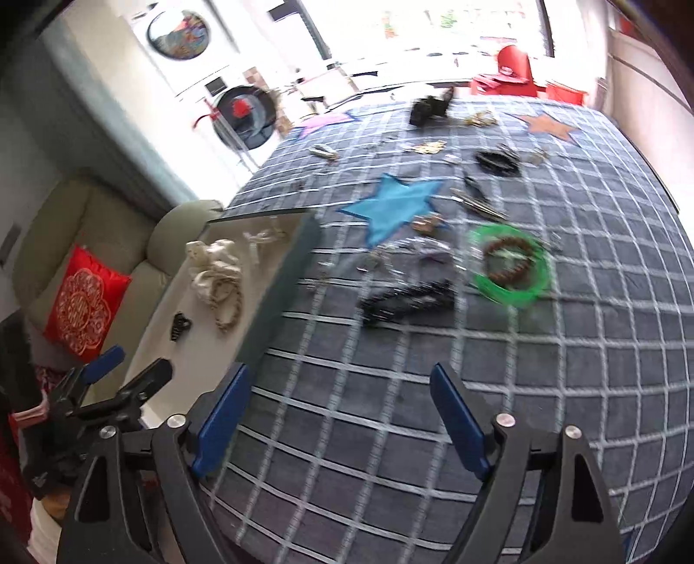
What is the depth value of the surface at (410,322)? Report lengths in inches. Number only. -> 8.2
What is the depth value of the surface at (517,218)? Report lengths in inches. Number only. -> 8.5
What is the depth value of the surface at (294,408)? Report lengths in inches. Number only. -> 8.0
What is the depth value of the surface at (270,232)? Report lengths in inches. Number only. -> 11.9
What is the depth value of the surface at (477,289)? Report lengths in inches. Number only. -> 7.8
